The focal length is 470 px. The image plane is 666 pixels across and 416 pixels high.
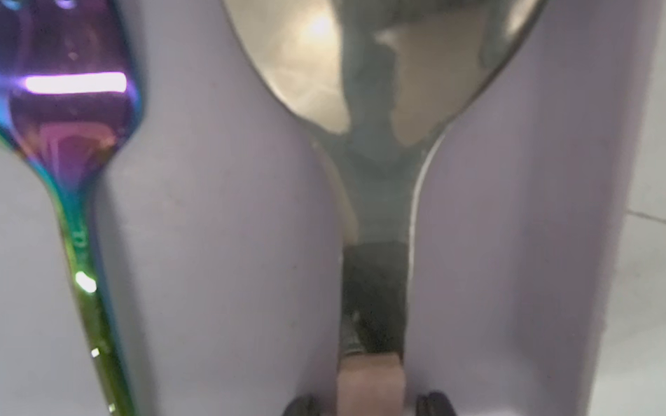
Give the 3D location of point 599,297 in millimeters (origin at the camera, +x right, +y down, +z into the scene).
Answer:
(53, 16, 90)

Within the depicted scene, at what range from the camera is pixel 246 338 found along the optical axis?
0.289 feet

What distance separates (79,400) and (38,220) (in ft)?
0.12

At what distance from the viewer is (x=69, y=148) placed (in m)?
0.07

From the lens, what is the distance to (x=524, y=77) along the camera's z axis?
0.07 m

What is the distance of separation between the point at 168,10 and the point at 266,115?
1.8cm

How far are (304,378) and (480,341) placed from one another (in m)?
0.03

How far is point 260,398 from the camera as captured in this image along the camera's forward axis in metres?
0.10

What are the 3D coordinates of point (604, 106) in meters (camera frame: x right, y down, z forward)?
(0.044, -0.016, 0.072)

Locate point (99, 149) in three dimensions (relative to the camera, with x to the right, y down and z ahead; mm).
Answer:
(-33, -8, 69)

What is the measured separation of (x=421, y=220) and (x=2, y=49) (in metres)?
0.06

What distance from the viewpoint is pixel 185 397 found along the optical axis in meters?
0.09

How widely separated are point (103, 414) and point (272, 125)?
6.2 cm

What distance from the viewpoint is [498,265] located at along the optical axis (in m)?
0.08

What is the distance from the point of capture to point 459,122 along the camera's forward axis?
7.0cm

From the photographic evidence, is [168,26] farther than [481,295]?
No

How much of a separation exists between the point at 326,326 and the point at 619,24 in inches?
2.65

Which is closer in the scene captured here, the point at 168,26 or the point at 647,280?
the point at 168,26

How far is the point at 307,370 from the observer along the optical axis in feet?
0.30

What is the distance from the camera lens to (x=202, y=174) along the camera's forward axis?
0.07 m
